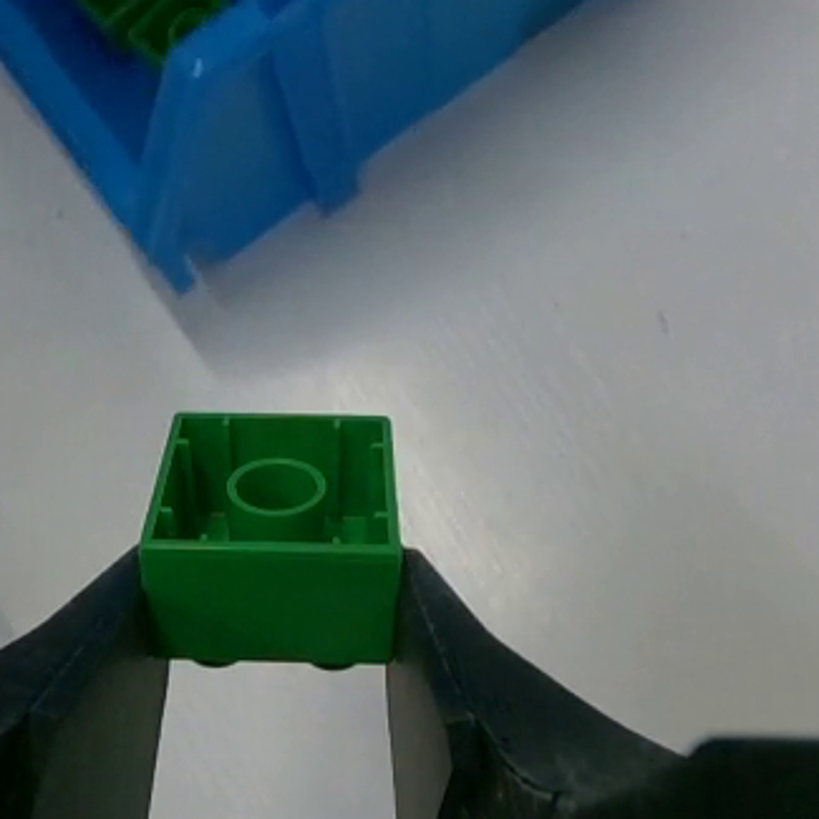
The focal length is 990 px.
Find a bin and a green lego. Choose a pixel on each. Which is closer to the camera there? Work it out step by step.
Bin: at (318, 49), depth ≈ 26.7 cm
Green lego: at (268, 538), depth ≈ 13.4 cm
Compare the depths: 13.4 < 26.7
Answer: green lego
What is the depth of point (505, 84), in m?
0.352
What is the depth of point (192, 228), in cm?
31.6
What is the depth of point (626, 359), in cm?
32.2
